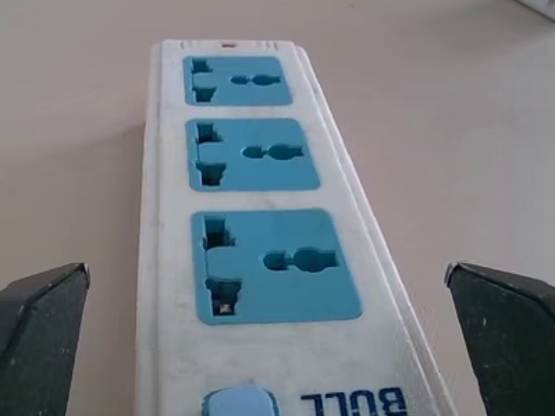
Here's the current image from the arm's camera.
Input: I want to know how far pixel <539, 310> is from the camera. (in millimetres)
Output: 79
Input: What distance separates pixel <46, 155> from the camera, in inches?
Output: 7.4
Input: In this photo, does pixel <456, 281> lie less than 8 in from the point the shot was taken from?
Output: Yes
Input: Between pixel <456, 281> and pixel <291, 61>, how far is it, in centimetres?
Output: 11.1
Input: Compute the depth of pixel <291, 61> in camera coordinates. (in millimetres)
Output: 188
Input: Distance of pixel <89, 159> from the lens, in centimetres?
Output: 18.9
